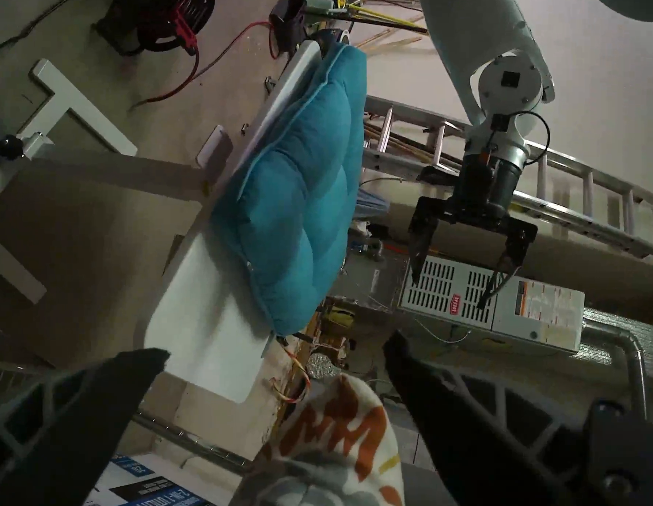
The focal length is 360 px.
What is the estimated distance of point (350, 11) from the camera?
2435mm

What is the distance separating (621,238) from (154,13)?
7.922ft

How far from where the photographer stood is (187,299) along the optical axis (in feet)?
1.455

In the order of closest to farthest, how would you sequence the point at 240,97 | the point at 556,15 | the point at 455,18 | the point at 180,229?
the point at 455,18 < the point at 180,229 < the point at 240,97 < the point at 556,15

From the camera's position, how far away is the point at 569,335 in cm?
185.6

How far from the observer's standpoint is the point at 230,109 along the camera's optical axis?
70.21 inches

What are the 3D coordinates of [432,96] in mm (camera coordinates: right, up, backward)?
(746, 1079, -2474)

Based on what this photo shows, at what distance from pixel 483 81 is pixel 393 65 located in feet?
8.267

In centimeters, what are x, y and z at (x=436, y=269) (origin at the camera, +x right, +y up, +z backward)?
(62.5, -9.1, -206.8)

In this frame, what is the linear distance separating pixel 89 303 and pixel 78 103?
683mm

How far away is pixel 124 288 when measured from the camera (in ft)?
4.280

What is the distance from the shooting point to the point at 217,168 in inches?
21.53

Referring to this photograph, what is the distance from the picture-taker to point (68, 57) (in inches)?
33.74

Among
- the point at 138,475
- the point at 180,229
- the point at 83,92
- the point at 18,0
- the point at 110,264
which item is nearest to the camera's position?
the point at 138,475

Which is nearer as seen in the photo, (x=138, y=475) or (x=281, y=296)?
(x=138, y=475)

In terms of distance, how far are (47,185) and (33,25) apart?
445mm

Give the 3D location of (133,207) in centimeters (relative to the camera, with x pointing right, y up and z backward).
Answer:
(-73.3, 18.0, -126.6)

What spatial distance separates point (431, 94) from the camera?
8.139ft

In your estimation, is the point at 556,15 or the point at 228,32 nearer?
the point at 228,32

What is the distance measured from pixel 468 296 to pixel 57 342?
6.360ft

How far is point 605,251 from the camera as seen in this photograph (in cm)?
196.0

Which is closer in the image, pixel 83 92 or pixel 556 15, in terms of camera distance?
pixel 83 92

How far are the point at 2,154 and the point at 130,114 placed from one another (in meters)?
0.585
